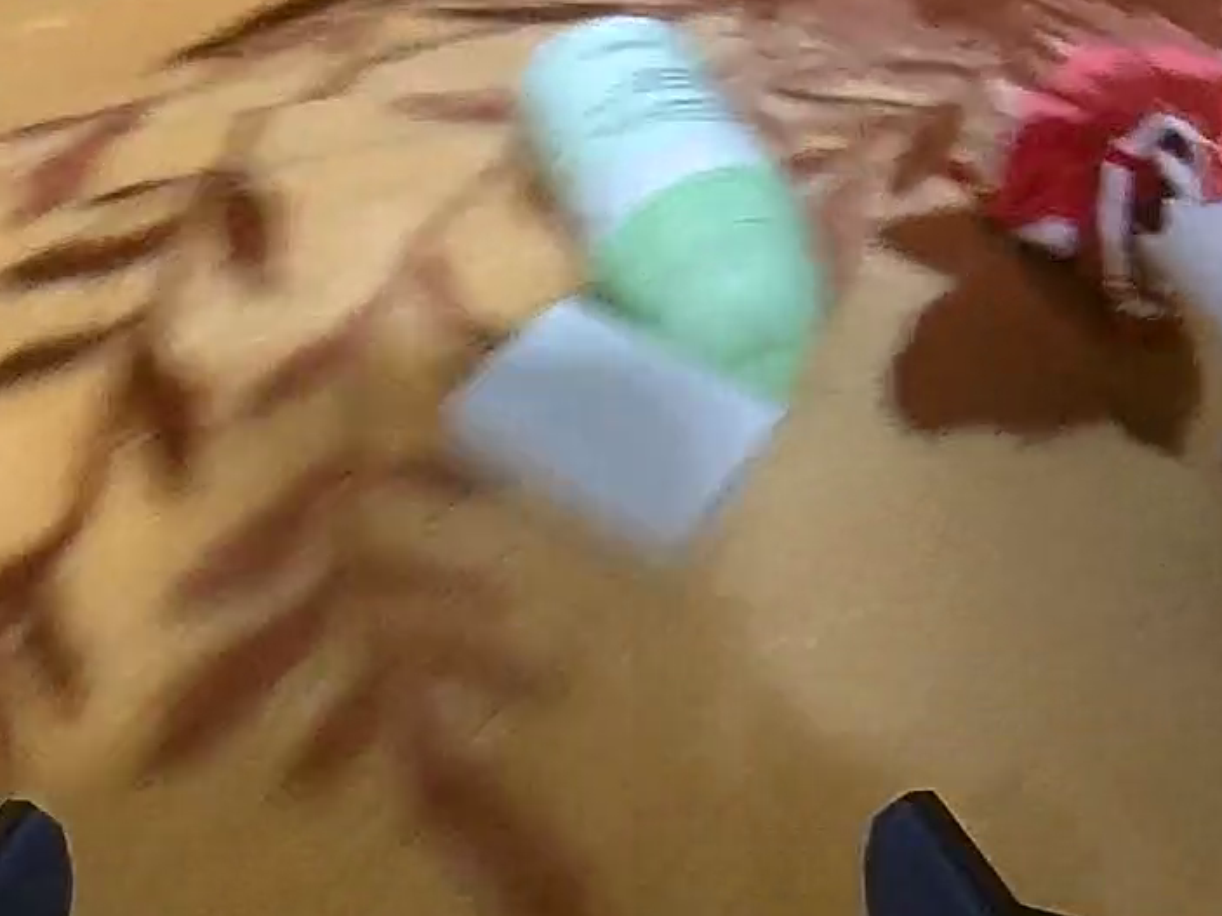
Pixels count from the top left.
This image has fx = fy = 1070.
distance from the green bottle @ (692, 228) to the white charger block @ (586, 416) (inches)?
about 1.8 in
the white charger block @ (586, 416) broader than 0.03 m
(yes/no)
yes
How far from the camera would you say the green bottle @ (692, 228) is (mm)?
about 204 mm
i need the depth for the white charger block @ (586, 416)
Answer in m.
about 0.199 m
